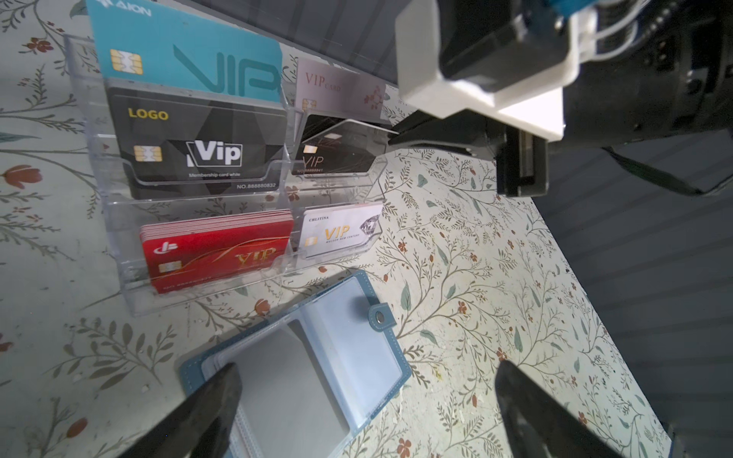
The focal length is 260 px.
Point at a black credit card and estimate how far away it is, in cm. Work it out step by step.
Location: (197, 147)
Edges: (185, 196), (198, 98)
Span in pixels = √((198 - 185)² + (196 - 98)²) = 99 px
Actual span ≈ 5.8 cm
Distance from the camera = focal length × actual span / span in pixels = 260 × 5.8 / 99 = 15.2 cm
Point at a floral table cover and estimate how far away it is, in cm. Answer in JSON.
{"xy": [467, 266], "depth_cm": 37.0}
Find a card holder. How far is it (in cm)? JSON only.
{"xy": [322, 363], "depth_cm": 19.6}
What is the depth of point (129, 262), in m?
0.172
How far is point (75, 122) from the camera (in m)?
0.189
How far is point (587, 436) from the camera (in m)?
0.061
